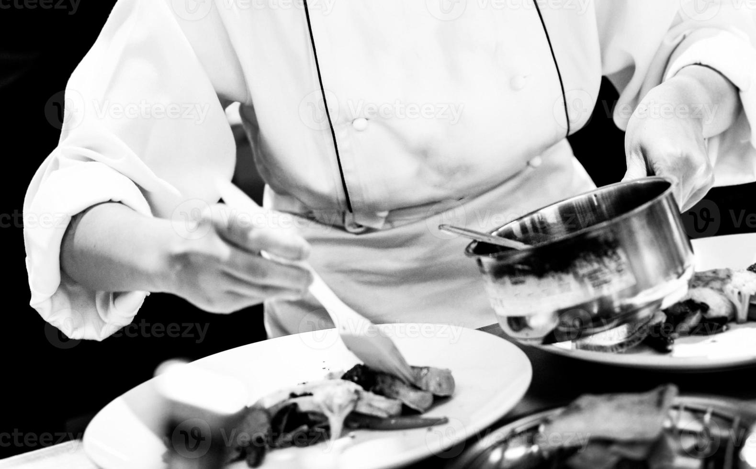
- camera to the stainless steel saucepan distance pls
A. 73.1 cm B. 17.2 cm C. 35.4 cm D. 8.3 cm
- A.
- What's the range from the camera to the white apron?
A. 250.4 cm B. 543.2 cm C. 115.4 cm D. 53.2 cm
- C.
- what's the real distance the stainless steel saucepan at (588, 262) to the metal spoon at (335, 307)
A. 43.1 cm B. 22.1 cm
- B.
- What's the length of the vector from the white apron at (420, 253) to the cooked food on plate at (339, 409)?
A. 39.5 cm B. 65.8 cm
- A.
